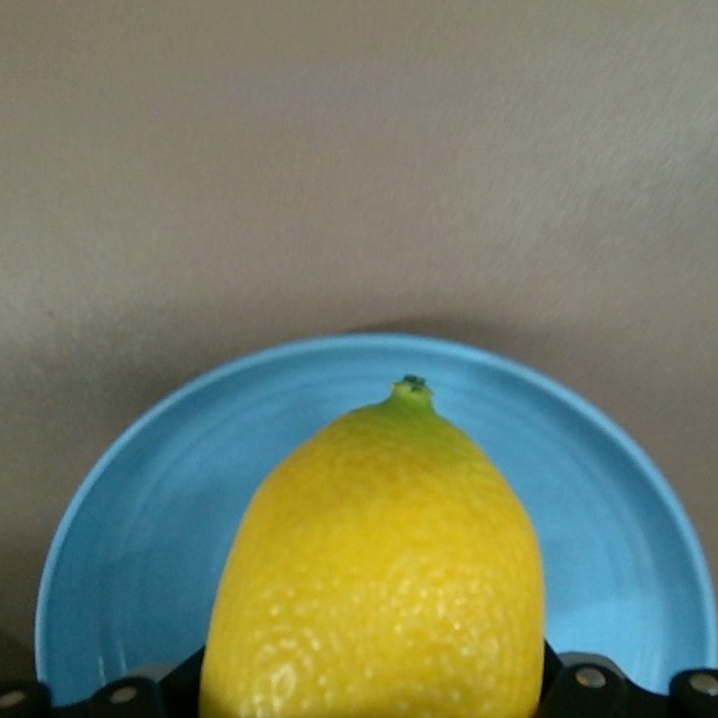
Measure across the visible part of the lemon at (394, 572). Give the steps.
Actual size ≈ 5.4 cm
Opposite edges: (224, 572), (541, 572)
Size in pixels = 541 − 224 = 317 px
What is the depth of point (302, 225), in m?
0.182
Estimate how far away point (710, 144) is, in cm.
17.7
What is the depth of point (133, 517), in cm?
17.9
